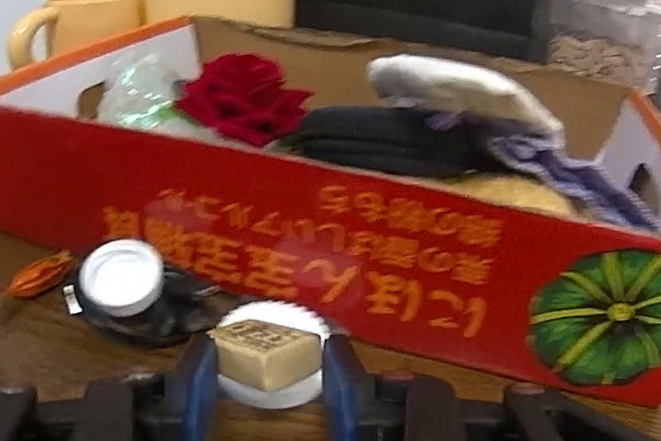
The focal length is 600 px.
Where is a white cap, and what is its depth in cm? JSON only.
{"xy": [123, 275], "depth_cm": 22.0}
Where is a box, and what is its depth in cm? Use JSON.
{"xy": [553, 300], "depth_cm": 18.1}
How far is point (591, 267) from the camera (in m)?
0.170
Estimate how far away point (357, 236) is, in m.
0.200
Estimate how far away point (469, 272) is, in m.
0.189
